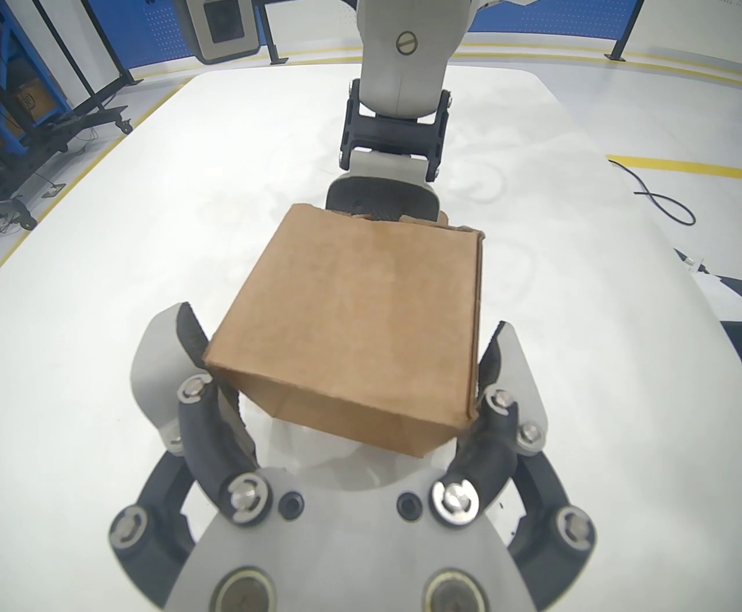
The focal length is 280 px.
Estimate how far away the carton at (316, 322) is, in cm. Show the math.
Physical span ≈ 8.1 cm
Edges: (229, 309), (475, 348)
Span in pixels = √((475 - 229)² + (348 - 309)²) = 249 px
Depth = focal length × physical span / span in pixels = 280 × 8.1 / 249 = 9.1 cm
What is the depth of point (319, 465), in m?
0.137
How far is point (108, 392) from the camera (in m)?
0.162
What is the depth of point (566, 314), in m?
0.180
